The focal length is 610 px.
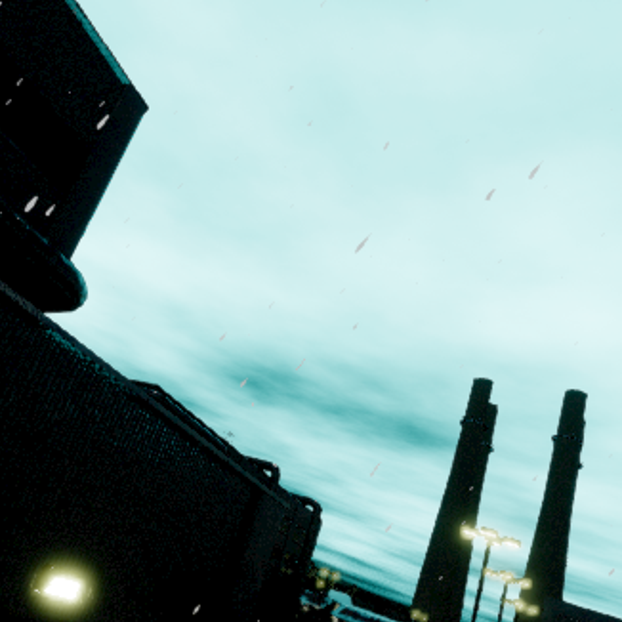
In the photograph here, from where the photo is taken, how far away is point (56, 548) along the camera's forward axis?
226 inches

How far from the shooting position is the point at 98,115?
53.6ft

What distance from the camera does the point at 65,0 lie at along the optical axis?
15.1 metres

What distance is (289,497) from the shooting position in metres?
67.7

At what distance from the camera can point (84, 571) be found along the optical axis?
6.13m
